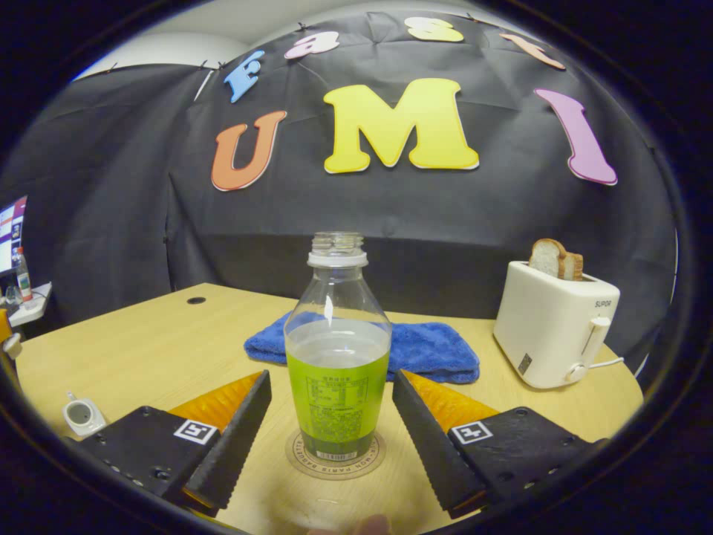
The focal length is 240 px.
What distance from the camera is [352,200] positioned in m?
0.52

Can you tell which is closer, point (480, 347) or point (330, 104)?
point (480, 347)

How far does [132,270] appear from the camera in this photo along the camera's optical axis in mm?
635

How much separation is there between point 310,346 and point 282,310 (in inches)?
17.03

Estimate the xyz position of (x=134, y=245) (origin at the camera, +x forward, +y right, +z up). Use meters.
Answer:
(0.638, -0.893, 0.112)

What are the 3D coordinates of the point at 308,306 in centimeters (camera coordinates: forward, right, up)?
(13.0, -2.7, -2.5)

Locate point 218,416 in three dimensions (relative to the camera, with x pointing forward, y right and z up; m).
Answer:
(0.073, -0.060, -0.077)

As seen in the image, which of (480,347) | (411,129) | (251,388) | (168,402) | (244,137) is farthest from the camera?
(244,137)

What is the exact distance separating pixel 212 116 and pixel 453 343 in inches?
47.31

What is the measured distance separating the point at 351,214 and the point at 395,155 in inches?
7.33

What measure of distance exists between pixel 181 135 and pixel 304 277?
1029mm

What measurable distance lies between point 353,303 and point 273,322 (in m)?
0.37

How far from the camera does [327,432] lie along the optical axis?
122 millimetres

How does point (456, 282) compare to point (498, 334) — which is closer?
point (498, 334)

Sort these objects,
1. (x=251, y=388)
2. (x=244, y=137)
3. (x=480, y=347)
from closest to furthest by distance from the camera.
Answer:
(x=251, y=388) < (x=480, y=347) < (x=244, y=137)

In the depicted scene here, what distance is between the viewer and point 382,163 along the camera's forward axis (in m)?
0.49

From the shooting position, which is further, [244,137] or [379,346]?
[244,137]

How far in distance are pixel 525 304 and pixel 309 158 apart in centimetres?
59.2

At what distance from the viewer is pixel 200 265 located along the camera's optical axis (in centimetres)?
73.5

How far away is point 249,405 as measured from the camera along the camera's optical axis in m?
0.09

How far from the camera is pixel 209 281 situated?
73.2 cm

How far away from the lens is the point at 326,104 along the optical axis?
51.7 centimetres

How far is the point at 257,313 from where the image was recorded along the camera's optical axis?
0.49 m
